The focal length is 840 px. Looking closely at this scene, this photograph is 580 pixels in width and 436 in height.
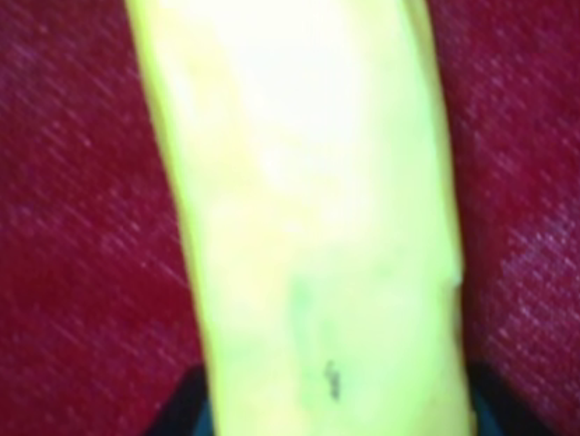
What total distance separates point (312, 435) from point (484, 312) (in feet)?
0.151

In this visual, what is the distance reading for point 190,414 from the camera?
0.298 feet

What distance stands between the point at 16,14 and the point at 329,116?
0.061m

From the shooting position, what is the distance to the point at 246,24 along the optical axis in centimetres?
9.2

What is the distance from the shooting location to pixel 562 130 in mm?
122

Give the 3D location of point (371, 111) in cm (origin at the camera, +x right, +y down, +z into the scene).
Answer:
(0.9, -1.2, 9.3)

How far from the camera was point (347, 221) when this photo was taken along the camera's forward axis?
9.3 cm

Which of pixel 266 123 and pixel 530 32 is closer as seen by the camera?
pixel 266 123

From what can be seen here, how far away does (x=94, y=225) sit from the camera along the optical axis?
0.436 ft

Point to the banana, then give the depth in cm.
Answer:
[302,225], 9.2 cm

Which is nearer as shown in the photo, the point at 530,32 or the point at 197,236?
the point at 197,236

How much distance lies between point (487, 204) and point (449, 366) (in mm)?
37

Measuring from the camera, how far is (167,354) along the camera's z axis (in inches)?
5.34

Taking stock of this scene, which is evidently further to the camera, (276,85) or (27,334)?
(27,334)

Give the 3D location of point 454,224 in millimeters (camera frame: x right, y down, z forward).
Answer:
(19, 1, 98)

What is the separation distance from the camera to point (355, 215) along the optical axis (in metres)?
0.093

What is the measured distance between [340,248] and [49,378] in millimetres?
67

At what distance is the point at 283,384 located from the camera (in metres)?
0.092
